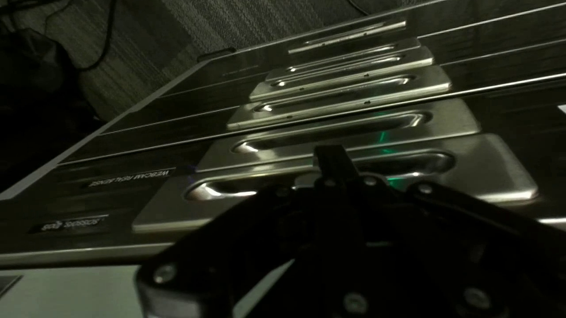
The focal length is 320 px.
**Question:** For this image, determine the depth of point (194, 304).
**Answer:** It's roughly 7.5 centimeters from the lens.

